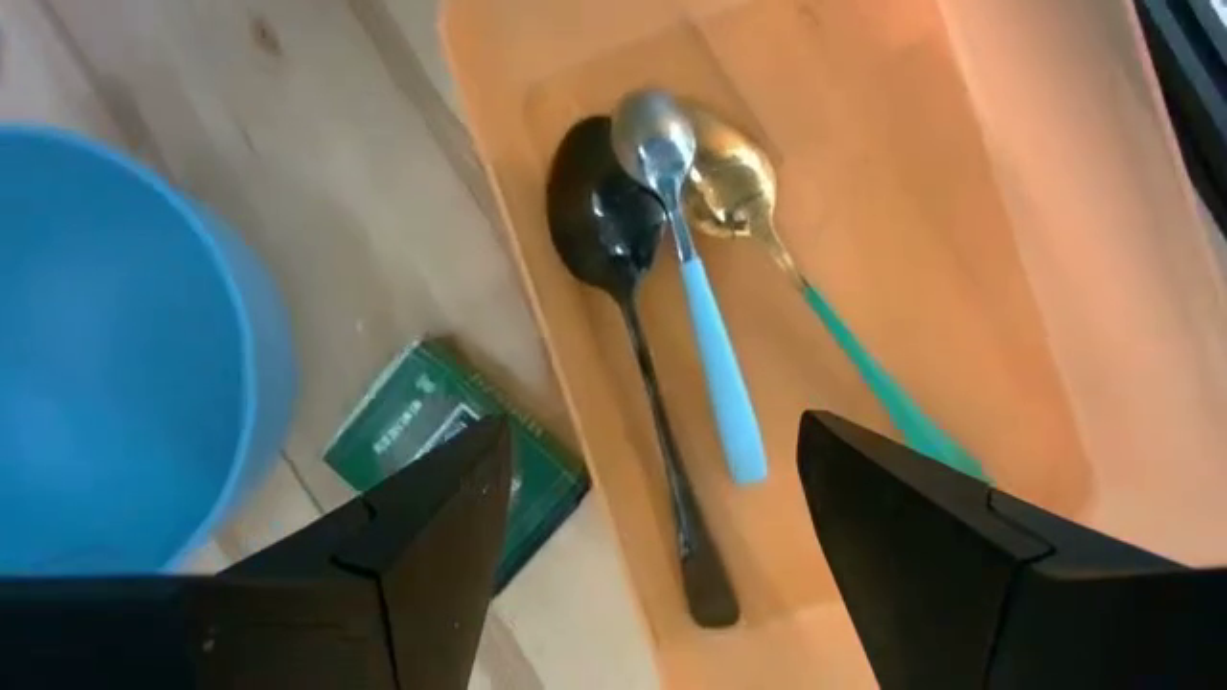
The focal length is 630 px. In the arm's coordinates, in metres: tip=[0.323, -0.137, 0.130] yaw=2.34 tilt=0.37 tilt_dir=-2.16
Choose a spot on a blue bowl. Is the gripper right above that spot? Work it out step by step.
Blue bowl: pixel (146, 355)
Going straight down, the gripper lands at: (667, 389)
Error right in the picture ~ -0.206 m
Error up in the picture ~ 0.013 m
Picture right, in the arm's axes = (cos(yaw), sin(yaw)) = (cos(2.34), sin(2.34)) = (-0.696, 0.718)
Picture up, in the arm's axes = (-sin(yaw), cos(yaw)) = (-0.718, -0.696)
Move = error right * picture right + error up * picture up = -0.206 * (-0.696, 0.718) + 0.013 * (-0.718, -0.696) = (0.134, -0.157) m
Target = tip + move = (0.323, -0.137) + (0.134, -0.157) = (0.457, -0.294) m
Distance to move = sqrt(0.134**2 + (-0.157)**2) = 0.206 m
Lined up (within 0.02 m)? 0.206 >= 0.02, so no
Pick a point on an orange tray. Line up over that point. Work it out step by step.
Orange tray: pixel (1007, 248)
Going straight down, the gripper lands at: (667, 389)
Error right in the picture ~ 0.130 m
Error up in the picture ~ 0.055 m
Picture right, in the arm's axes = (cos(yaw), sin(yaw)) = (cos(2.34), sin(2.34)) = (-0.696, 0.718)
Picture up, in the arm's axes = (-sin(yaw), cos(yaw)) = (-0.718, -0.696)
Move = error right * picture right + error up * picture up = 0.130 * (-0.696, 0.718) + 0.055 * (-0.718, -0.696) = (-0.130, 0.055) m
Target = tip + move = (0.323, -0.137) + (-0.130, 0.055) = (0.193, -0.082) m
Distance to move = sqrt((-0.130)**2 + 0.055**2) = 0.141 m
Lined up already (within 0.02 m)? 0.141 >= 0.02, so no
